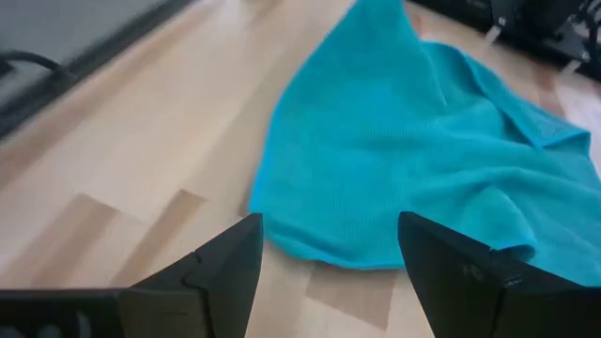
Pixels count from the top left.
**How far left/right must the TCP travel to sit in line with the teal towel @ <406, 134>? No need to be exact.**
7 cm to the right

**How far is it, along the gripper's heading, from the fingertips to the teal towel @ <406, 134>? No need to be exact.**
about 13 cm

